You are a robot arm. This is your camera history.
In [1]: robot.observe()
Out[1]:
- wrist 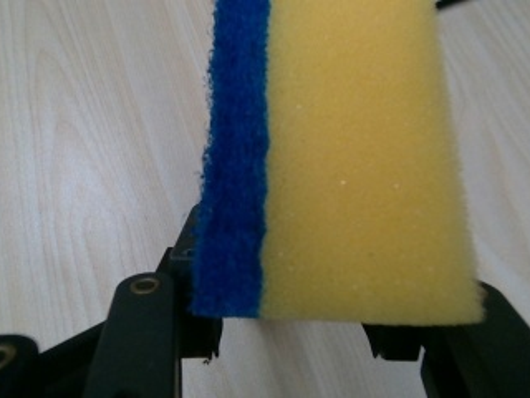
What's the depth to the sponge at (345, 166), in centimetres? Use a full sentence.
From where the picture was taken, the sponge at (345, 166) is about 6 centimetres away.
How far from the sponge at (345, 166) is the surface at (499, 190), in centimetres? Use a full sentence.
In the real scene, the surface at (499, 190) and the sponge at (345, 166) are separated by 14 centimetres, point to point.
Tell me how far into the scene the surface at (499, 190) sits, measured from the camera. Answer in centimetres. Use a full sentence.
From the lens, the surface at (499, 190) is about 17 centimetres away.
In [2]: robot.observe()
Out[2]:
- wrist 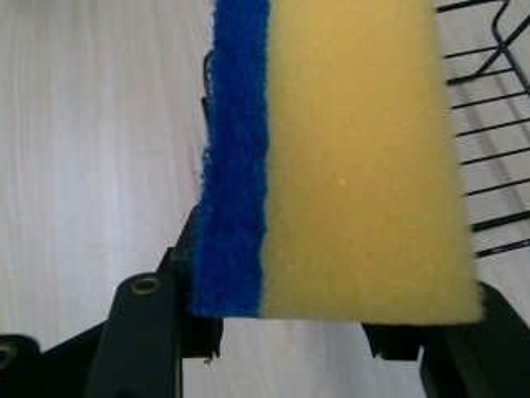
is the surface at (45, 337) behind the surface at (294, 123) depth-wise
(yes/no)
yes
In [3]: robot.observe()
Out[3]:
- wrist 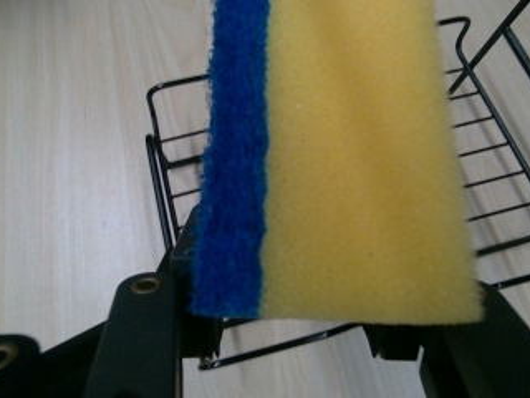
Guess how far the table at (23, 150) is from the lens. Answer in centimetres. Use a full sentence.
In this image, the depth of the table at (23, 150) is roughly 24 centimetres.
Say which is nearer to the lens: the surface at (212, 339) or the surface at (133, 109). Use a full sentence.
Weighing the surface at (212, 339) against the surface at (133, 109) for camera distance, the nearer is the surface at (212, 339).
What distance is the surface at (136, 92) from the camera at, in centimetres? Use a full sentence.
The surface at (136, 92) has a depth from the camera of 26 centimetres.
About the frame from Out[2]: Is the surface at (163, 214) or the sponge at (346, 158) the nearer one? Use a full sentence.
Comparing the surface at (163, 214) and the sponge at (346, 158), the smaller distance from the camera belongs to the sponge at (346, 158).
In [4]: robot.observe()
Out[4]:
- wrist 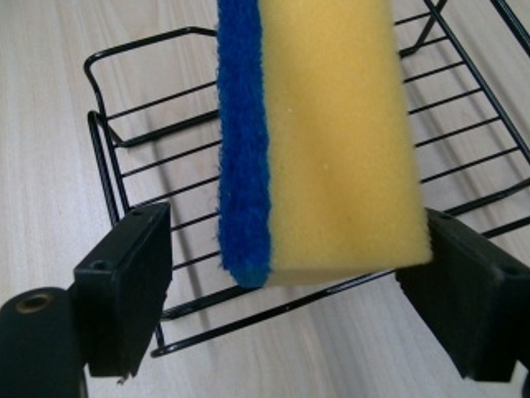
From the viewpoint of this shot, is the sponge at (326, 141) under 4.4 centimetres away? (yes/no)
no
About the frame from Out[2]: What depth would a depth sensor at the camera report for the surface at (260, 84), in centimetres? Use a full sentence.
The range from the camera to the surface at (260, 84) is 6 centimetres.
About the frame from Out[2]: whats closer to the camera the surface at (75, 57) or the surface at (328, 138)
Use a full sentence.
For the surface at (75, 57) versus the surface at (328, 138), closer to the camera is the surface at (328, 138).
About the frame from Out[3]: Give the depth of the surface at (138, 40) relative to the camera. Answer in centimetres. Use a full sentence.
The image puts the surface at (138, 40) at a depth of 27 centimetres.
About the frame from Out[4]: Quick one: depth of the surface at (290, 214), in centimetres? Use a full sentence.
Seen from the camera, the surface at (290, 214) lies at a depth of 6 centimetres.
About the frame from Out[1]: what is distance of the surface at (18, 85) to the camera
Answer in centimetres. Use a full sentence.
Seen from the camera, the surface at (18, 85) lies at a depth of 18 centimetres.
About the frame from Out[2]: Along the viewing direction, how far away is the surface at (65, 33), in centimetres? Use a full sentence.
The depth of the surface at (65, 33) is 27 centimetres.
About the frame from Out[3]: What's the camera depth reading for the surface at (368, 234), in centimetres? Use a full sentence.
From the lens, the surface at (368, 234) is about 6 centimetres away.
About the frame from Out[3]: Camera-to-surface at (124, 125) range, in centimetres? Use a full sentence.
By my estimate, the surface at (124, 125) is 25 centimetres from the camera.
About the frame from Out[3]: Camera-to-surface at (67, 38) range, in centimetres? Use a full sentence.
The range from the camera to the surface at (67, 38) is 28 centimetres.
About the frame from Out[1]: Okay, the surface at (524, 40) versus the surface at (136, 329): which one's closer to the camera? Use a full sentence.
Between the surface at (136, 329) and the surface at (524, 40), the nearer to the camera turns out to be the surface at (136, 329).
